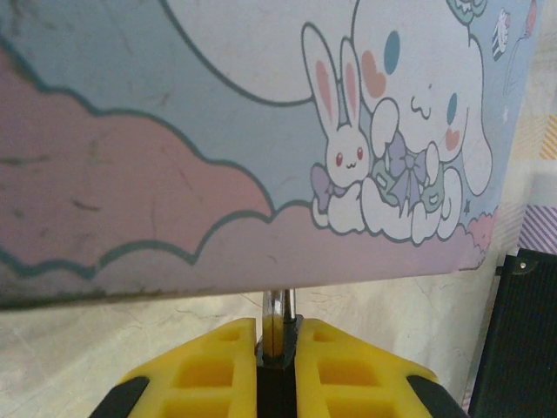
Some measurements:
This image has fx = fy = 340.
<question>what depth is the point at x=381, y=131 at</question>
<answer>Maybe 7 cm.</answer>
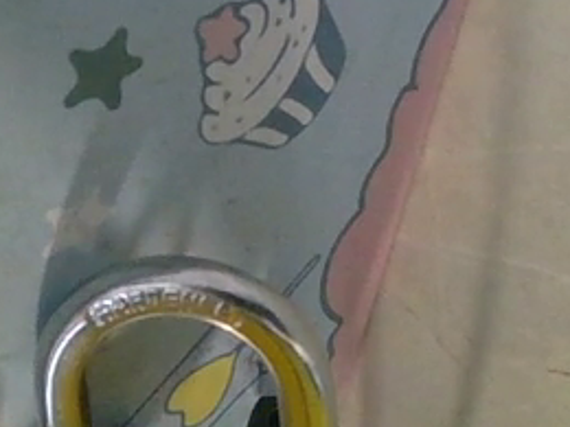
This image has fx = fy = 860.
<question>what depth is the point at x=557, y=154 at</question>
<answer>Maybe 9 cm.</answer>
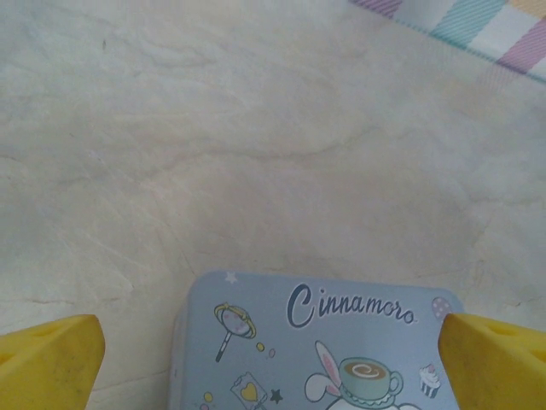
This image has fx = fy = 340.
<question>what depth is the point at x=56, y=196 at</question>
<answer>Maybe 23 cm.</answer>
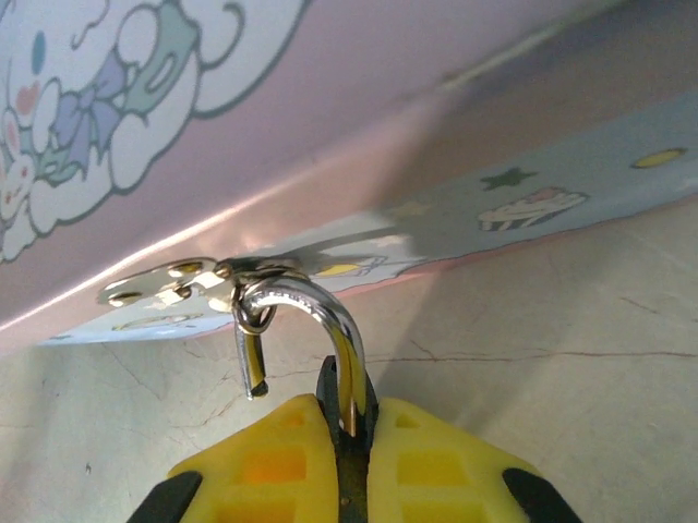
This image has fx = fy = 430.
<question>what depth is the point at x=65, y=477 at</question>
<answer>Maybe 20 cm.</answer>
